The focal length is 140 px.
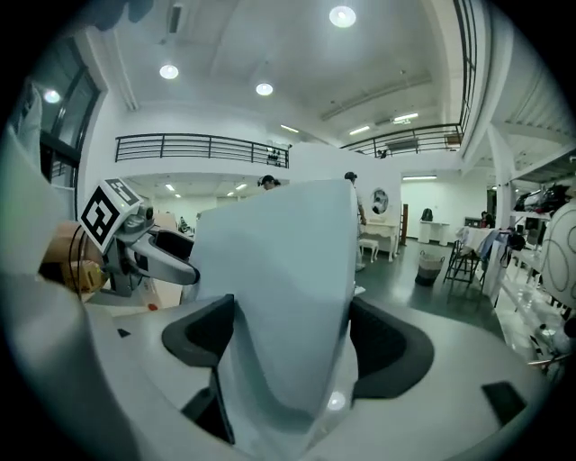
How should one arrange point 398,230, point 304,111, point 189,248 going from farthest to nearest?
point 304,111
point 398,230
point 189,248

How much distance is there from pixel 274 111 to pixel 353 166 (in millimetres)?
4399

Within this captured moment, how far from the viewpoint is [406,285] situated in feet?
5.133

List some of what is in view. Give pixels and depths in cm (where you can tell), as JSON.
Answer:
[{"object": "bin", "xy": [429, 266]}, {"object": "white desk", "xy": [382, 230], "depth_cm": 251.9}]

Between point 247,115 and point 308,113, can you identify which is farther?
point 308,113

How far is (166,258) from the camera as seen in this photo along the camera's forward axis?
0.388 feet

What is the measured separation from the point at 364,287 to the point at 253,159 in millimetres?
5100

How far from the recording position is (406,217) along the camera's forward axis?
3360mm

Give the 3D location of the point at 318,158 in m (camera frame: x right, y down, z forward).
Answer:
(0.861, -2.336, 4.013)

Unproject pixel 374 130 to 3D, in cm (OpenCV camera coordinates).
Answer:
(450.1, -547.4, 560.6)

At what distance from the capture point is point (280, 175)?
5149 millimetres

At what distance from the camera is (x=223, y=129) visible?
378.2 centimetres

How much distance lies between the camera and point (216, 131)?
365.8cm

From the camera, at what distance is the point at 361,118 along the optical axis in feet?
17.176

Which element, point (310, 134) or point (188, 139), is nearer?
point (188, 139)

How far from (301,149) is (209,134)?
3292mm

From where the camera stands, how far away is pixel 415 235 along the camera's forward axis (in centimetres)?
386.7

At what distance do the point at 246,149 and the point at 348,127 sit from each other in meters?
5.950
